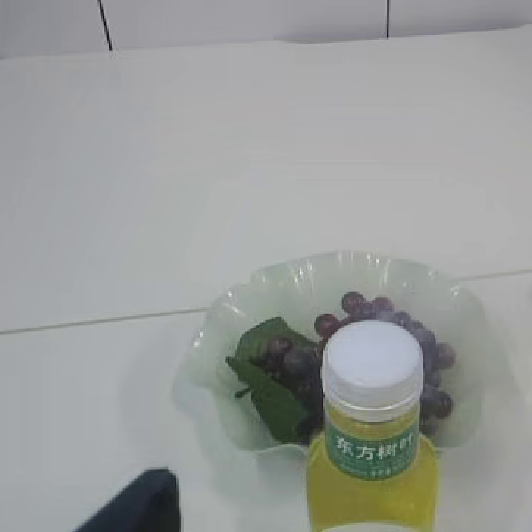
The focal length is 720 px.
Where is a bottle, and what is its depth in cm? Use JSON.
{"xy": [371, 462], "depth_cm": 29.8}
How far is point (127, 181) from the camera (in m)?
0.769
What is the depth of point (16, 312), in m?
0.614
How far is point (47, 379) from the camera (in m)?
0.556
